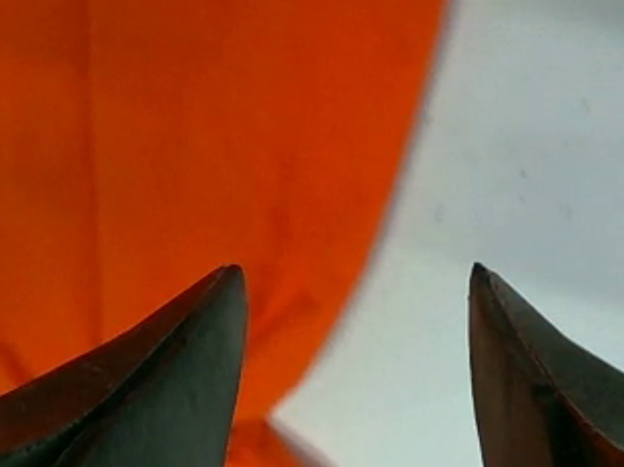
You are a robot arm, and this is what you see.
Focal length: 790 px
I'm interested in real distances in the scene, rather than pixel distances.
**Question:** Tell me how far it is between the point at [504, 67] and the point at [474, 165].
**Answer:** Roughly 3.7cm.

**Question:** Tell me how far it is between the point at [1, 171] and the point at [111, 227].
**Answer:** Roughly 4.5cm.

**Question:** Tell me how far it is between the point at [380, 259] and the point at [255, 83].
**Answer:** Roughly 8.1cm.

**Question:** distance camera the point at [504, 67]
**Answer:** That's 24.2cm.

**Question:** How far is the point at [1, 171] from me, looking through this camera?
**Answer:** Somewhere near 30.3cm.

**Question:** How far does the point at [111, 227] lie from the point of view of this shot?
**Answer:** Roughly 30.6cm from the viewpoint.

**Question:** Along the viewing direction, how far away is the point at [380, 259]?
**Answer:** Close to 29.3cm.

